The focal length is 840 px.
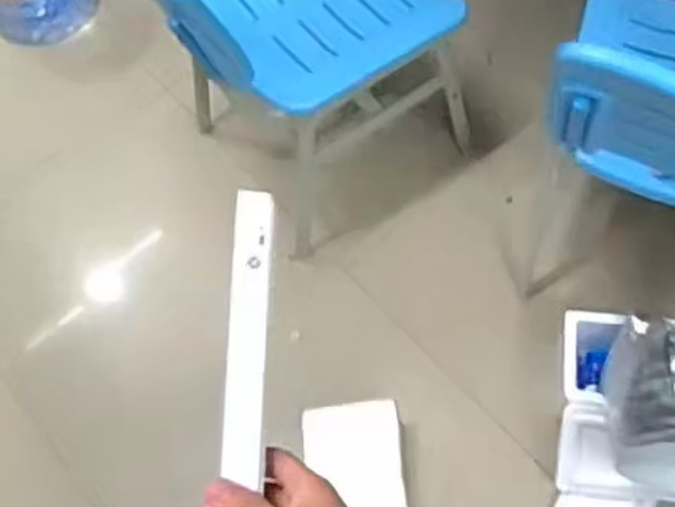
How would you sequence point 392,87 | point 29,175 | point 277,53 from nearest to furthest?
point 277,53
point 392,87
point 29,175

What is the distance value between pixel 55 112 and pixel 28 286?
43.5cm

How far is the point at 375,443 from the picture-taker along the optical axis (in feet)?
4.302

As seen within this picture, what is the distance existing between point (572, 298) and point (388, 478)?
21.05 inches

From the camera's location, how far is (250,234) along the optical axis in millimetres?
551

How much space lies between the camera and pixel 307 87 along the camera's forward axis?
129.5cm

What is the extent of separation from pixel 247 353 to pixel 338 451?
2.722 feet

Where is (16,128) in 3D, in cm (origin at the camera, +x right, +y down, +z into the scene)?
(-76.6, -30.0, 205.0)

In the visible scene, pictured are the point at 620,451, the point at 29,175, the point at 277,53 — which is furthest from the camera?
the point at 29,175

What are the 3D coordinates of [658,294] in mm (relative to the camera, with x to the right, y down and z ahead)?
(594, 76, 1529)

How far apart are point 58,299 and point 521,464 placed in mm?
1279

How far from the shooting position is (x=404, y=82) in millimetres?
1525

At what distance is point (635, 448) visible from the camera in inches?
47.28

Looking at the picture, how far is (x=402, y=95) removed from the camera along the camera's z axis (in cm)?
153.4

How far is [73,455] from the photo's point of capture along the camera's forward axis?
1644 mm

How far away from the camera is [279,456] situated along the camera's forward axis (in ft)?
1.732

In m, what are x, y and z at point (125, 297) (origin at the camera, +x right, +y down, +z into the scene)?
(-0.530, 0.108, 2.145)

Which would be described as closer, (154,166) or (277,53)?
(277,53)

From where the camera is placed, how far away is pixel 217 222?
208.8cm

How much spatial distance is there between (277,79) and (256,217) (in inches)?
31.22

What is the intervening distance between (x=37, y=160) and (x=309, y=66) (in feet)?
3.392

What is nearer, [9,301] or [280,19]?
[280,19]
